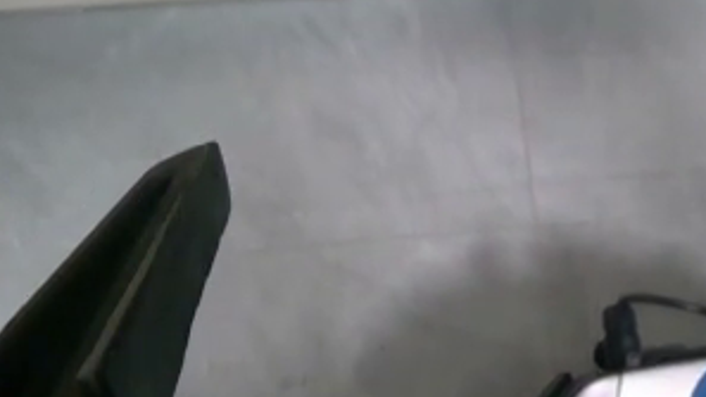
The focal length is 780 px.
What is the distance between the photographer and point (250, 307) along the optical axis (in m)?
0.785

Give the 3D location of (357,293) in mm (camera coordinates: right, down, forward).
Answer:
(8, 95, 785)

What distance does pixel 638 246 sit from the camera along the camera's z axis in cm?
78.5

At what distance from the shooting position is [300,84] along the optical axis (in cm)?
83.2

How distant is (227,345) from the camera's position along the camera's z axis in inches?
30.64

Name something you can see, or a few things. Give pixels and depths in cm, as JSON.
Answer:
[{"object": "grey floor", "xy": [490, 98], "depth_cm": 82.4}]

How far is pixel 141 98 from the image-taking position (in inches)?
32.74

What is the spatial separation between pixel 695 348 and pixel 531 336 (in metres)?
0.224

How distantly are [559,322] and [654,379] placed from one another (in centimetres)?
25.3

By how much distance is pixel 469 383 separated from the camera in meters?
0.761

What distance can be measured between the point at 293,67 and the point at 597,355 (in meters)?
0.436

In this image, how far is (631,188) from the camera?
79.9 centimetres

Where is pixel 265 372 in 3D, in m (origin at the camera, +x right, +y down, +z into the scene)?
(-0.082, 0.169, 0.772)

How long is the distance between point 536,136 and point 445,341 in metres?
0.237

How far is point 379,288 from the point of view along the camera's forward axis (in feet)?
2.575
